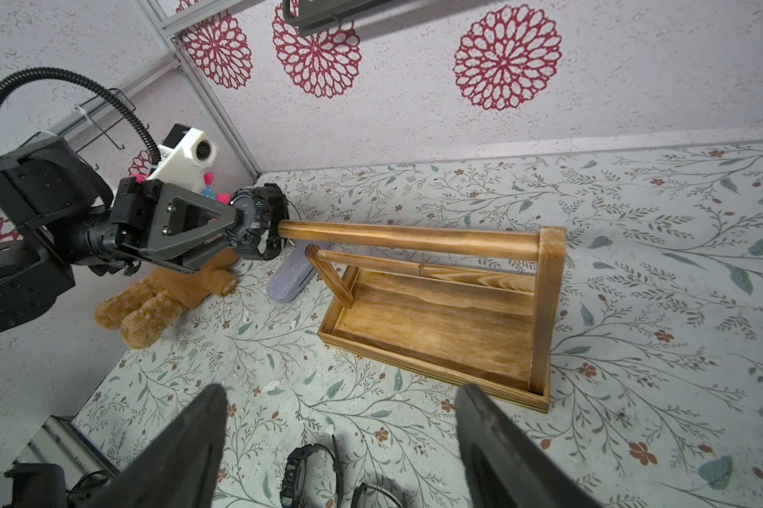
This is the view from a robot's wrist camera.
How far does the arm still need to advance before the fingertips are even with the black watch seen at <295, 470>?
approximately 5.2 inches

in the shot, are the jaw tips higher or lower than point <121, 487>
higher

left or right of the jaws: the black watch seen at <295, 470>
left

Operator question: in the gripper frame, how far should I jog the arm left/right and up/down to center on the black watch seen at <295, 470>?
2.1 inches to the left and 11.6 inches down

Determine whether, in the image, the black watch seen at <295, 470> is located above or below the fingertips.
below

